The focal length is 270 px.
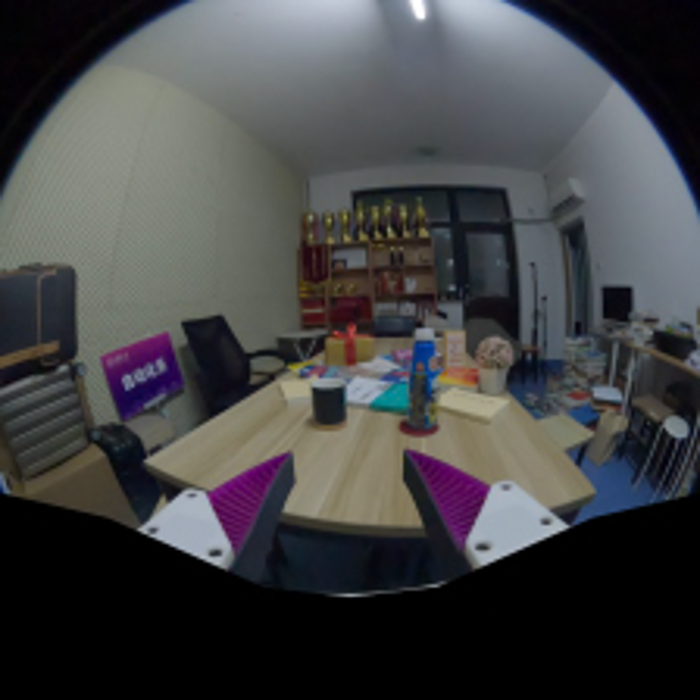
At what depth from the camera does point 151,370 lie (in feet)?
4.54

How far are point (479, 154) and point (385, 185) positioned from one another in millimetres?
1484

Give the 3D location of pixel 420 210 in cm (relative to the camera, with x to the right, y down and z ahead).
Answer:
(90.7, -181.9, 321.0)

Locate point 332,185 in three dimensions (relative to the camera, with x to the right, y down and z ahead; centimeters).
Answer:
(-28.5, -244.3, 358.1)

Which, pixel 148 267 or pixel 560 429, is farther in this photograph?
pixel 148 267

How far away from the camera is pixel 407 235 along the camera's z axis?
328.7 centimetres

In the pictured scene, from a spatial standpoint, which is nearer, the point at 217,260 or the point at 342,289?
the point at 217,260

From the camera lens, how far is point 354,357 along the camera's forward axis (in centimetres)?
115.2

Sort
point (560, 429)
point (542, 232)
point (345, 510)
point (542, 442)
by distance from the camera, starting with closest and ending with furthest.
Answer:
point (345, 510), point (542, 442), point (560, 429), point (542, 232)

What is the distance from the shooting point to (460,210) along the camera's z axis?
3308mm

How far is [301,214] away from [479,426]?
3.79 m

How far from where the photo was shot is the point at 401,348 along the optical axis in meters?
1.50

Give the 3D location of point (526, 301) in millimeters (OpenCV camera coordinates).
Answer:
(2493, -669, 3273)

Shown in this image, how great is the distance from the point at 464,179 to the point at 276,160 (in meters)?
2.59

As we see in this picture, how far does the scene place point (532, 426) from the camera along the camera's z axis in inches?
20.24

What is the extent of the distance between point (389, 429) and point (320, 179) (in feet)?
13.56

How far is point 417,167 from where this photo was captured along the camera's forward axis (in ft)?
10.68

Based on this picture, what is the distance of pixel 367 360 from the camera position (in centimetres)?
116.2

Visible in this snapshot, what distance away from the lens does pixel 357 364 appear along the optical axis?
3.728 ft

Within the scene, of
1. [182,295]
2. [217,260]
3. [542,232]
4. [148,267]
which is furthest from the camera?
[542,232]

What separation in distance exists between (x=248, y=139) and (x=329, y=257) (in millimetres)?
1937

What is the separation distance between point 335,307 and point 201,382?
7.385ft

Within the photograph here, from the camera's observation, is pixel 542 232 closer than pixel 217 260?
No
